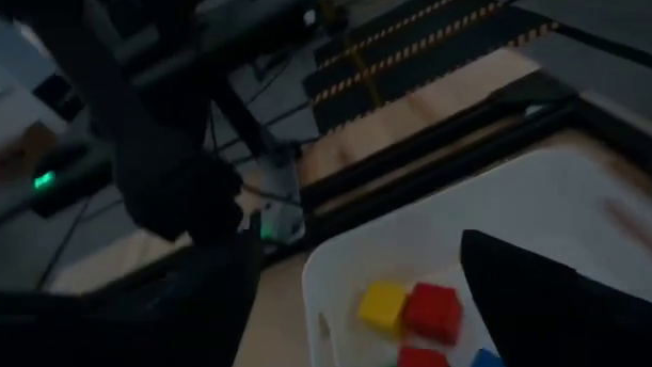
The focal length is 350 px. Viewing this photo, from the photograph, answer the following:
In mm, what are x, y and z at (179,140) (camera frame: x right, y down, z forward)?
(-134, -40, 320)

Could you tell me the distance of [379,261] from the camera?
0.831ft

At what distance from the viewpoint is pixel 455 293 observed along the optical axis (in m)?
0.233

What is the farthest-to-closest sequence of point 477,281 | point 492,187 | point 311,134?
point 311,134 → point 492,187 → point 477,281

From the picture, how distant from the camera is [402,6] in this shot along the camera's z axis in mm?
2877

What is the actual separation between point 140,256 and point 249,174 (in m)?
0.195

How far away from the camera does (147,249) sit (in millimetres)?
498

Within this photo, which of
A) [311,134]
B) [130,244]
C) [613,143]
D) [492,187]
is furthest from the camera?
[311,134]

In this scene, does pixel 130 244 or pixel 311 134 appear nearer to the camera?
pixel 130 244

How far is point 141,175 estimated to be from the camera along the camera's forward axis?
0.300m

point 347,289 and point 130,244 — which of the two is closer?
point 347,289

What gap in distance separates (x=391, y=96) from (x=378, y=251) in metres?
1.896

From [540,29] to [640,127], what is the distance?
6.604ft

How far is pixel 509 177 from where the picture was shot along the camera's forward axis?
0.226 meters

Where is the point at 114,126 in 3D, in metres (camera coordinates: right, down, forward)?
(-0.192, -0.052, 0.317)

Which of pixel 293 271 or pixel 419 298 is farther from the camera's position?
pixel 293 271

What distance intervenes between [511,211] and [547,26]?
215.5 centimetres

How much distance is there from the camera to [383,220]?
24.1cm

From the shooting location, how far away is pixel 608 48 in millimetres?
1557

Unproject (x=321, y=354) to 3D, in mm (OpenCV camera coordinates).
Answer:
(-2, 103, 207)

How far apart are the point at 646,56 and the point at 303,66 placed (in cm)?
218.5

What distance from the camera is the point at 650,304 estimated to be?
0.062 metres

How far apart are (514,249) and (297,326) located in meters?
0.260
